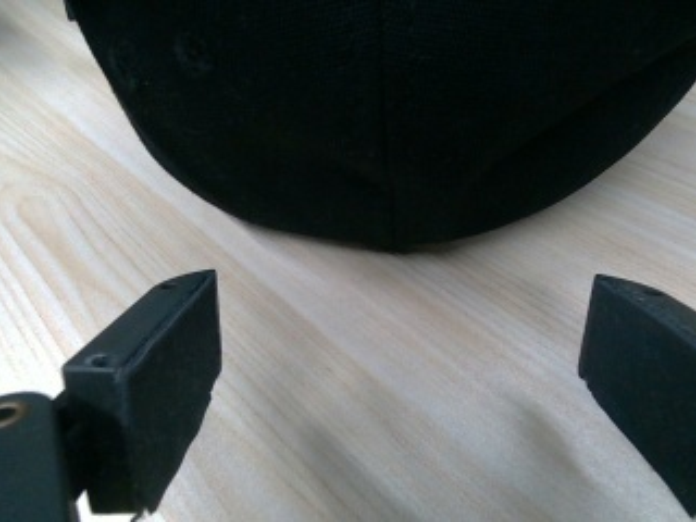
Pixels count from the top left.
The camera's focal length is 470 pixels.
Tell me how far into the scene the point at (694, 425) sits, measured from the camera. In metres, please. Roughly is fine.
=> Roughly 0.07 metres from the viewpoint.
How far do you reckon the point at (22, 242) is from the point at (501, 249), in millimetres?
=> About 164 millimetres, straight-line.
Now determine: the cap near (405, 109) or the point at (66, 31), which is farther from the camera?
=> I'd go with the point at (66, 31).
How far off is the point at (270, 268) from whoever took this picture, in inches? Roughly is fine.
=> 6 inches, roughly.
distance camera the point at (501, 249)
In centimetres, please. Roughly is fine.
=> Somewhere near 14 centimetres.
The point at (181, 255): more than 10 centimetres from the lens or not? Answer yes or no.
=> Yes.
